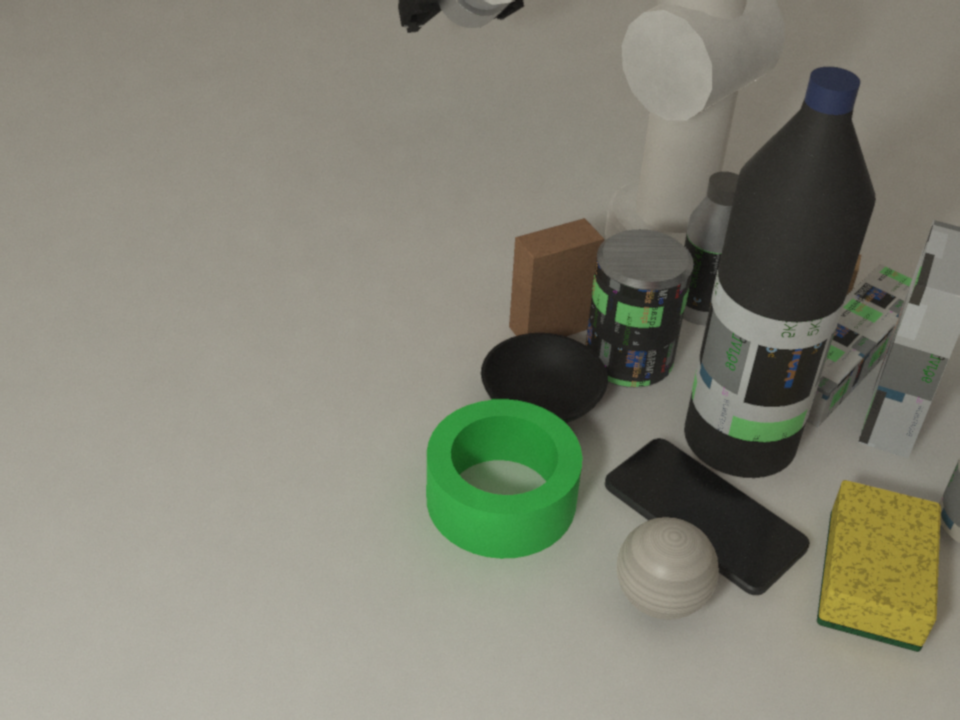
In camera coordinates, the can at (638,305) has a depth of 90 cm.
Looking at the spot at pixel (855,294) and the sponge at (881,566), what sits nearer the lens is the sponge at (881,566).
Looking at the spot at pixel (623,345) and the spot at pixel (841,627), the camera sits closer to the spot at pixel (841,627).
